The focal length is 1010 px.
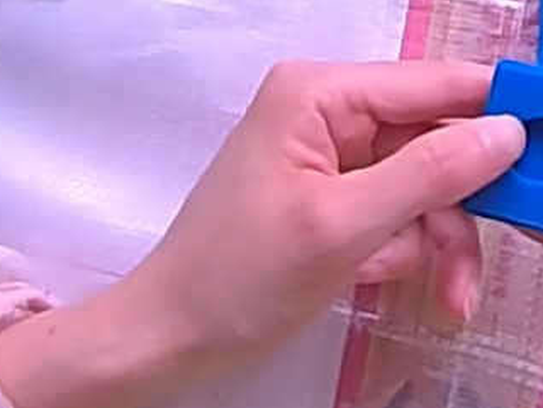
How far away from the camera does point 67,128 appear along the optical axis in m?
0.354

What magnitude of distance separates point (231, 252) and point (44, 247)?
10.9cm

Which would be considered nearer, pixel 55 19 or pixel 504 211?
pixel 504 211

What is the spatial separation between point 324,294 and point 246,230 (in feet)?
0.088

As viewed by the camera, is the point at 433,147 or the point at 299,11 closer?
the point at 433,147

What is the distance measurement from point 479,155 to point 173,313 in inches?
3.69

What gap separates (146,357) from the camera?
0.284 m

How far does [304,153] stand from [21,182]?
12.4 centimetres

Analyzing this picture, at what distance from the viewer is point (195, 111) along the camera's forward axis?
350mm

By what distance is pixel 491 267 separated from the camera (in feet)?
1.107

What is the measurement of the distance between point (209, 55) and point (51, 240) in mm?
86

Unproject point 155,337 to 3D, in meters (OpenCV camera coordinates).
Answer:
(-0.033, 0.037, 0.284)

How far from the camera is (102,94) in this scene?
35.3cm

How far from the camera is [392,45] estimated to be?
1.125 ft

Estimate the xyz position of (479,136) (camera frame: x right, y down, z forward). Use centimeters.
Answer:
(5.5, -1.8, 27.0)

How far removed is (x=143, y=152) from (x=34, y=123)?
4.0 cm

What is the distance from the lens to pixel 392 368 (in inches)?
13.42

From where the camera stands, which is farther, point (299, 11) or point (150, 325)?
point (299, 11)

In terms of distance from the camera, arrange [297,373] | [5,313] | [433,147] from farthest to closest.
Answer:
[297,373]
[5,313]
[433,147]

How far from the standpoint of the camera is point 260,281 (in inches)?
10.54

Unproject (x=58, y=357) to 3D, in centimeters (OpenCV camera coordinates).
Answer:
(-6.2, 4.4, 29.3)

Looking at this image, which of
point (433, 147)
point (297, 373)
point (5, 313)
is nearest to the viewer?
point (433, 147)

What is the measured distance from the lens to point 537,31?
1.094ft
